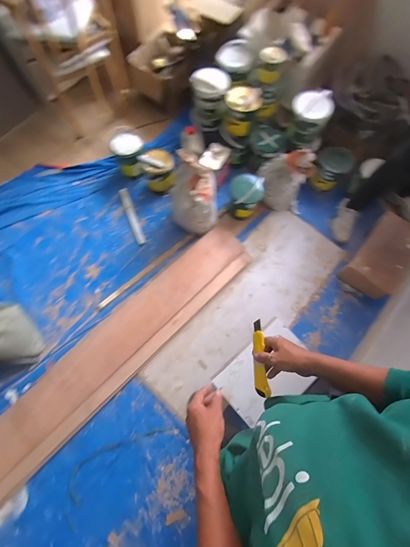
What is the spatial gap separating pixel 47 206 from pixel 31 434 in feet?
4.14

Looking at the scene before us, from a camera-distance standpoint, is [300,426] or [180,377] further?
[180,377]

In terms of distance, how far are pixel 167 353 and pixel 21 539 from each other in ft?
3.09

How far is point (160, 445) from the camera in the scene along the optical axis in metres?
1.40

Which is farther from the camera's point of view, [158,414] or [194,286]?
[194,286]

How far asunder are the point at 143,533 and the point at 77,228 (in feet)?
5.07

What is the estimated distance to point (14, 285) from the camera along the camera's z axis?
143.5 centimetres

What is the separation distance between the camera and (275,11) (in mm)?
1400

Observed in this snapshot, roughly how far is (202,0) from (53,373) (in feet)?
7.27

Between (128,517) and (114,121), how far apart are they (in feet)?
7.14

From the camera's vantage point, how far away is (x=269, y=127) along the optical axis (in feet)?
5.63

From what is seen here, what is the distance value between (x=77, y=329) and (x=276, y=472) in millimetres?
1387

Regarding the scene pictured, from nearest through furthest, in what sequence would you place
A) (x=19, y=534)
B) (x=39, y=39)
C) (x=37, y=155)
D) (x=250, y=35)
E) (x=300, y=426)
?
(x=300, y=426) < (x=19, y=534) < (x=39, y=39) < (x=250, y=35) < (x=37, y=155)

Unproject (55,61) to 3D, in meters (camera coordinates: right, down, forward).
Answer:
(-0.779, -1.105, 1.467)

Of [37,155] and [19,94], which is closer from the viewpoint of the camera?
[19,94]

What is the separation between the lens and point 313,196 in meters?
1.72

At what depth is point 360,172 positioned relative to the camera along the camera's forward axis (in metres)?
1.61

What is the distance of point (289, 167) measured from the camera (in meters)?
1.55

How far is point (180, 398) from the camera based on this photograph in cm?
138.4

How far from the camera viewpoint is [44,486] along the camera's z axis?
1.28 m

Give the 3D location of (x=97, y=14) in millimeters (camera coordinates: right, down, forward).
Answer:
(-560, -1341, 1462)

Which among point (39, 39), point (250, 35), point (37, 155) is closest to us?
point (39, 39)

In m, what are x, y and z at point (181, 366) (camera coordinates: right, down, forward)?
(-0.116, 0.469, 1.424)
